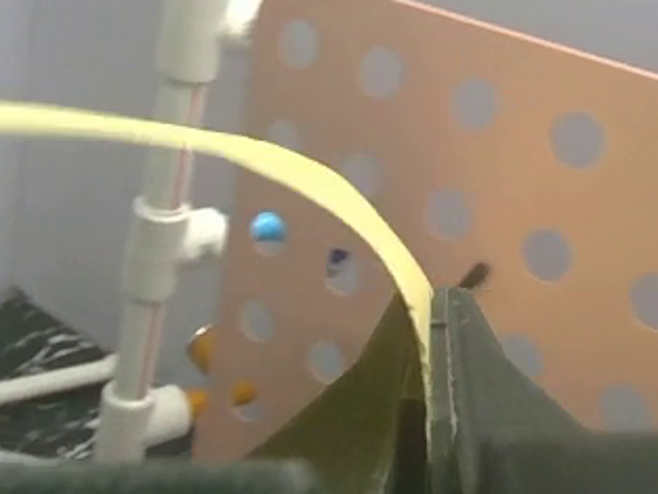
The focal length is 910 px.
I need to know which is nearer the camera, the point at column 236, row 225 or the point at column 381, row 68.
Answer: the point at column 381, row 68
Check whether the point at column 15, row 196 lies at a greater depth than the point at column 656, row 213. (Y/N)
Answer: Y
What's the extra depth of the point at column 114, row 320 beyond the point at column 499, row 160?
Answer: ~0.861 meters
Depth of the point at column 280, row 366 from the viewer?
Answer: ~0.420 meters
